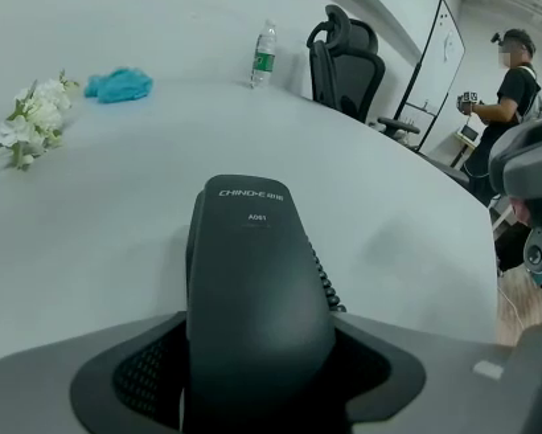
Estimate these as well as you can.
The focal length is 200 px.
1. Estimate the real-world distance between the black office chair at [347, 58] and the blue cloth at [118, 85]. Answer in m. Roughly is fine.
Approx. 0.97 metres
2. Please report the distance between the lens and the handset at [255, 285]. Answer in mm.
Approx. 85 millimetres
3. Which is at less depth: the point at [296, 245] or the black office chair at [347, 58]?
The point at [296, 245]
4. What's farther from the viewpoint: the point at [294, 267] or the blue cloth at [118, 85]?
The blue cloth at [118, 85]
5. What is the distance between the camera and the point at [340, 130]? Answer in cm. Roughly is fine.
Approx. 42 centimetres
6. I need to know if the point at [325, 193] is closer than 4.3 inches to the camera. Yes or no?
No
